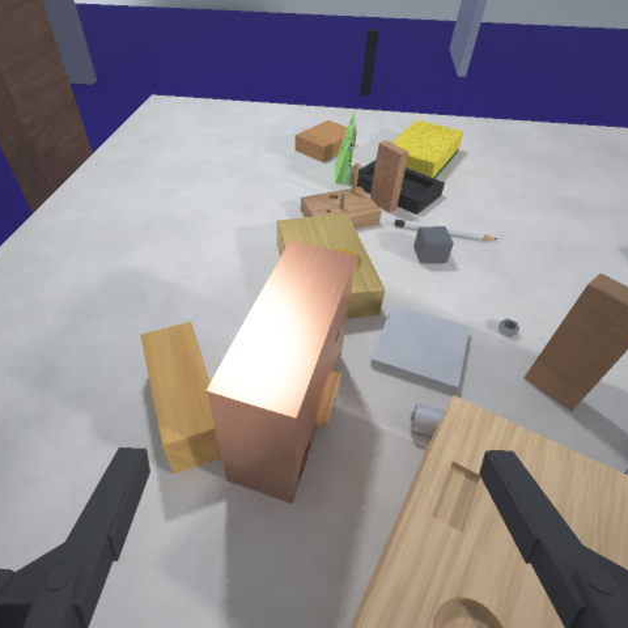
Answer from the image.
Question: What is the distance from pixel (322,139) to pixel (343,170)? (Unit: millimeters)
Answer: 72 millimetres

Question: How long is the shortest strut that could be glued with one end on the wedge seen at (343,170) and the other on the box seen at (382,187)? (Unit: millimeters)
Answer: 40 millimetres

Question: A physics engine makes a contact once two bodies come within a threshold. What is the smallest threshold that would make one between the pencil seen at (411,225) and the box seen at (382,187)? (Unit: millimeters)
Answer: 19 millimetres

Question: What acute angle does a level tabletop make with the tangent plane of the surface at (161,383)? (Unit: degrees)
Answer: 0°

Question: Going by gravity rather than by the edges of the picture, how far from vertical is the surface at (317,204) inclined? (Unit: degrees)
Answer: 89°

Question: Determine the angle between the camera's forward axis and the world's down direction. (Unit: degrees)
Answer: 44°

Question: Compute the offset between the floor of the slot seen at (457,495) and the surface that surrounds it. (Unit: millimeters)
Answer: 4 millimetres

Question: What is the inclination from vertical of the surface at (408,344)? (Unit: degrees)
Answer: 90°

